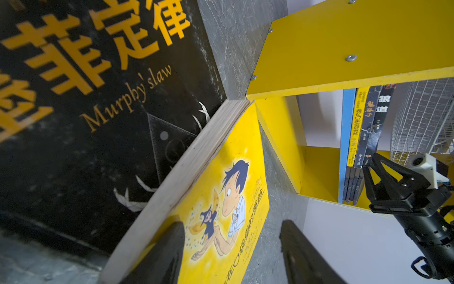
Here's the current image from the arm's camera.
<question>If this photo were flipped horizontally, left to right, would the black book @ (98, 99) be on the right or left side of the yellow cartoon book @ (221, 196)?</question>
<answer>Right.</answer>
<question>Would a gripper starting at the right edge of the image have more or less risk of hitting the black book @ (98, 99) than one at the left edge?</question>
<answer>Less.</answer>
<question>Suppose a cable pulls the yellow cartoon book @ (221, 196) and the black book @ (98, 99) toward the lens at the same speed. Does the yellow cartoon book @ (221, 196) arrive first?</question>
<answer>No.</answer>
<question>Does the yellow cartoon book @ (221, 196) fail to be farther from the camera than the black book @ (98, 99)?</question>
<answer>No.</answer>
